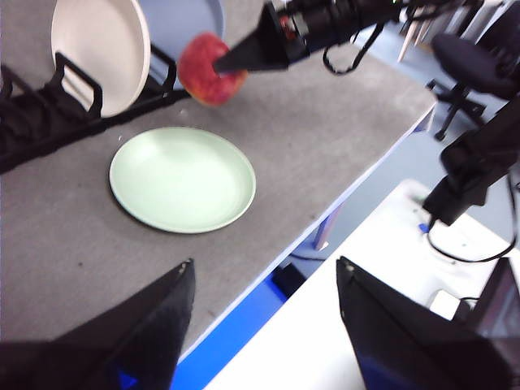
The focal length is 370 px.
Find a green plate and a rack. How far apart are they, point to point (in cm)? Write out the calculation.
Green plate: pixel (181, 179), depth ≈ 53.8 cm
Rack: pixel (44, 119), depth ≈ 49.3 cm
Offset in the image plane ≈ 18.8 cm
Depth offset = 53.8 - 49.3 = 4.5 cm
Total distance = √(offset in the image plane² + depth offset²) = √(18.8² + 4.5²) = 19.3 cm
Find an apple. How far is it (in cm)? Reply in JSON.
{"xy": [212, 88], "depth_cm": 47.2}
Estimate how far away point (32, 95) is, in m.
0.48
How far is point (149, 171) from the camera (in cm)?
53.1
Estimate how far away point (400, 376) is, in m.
0.09
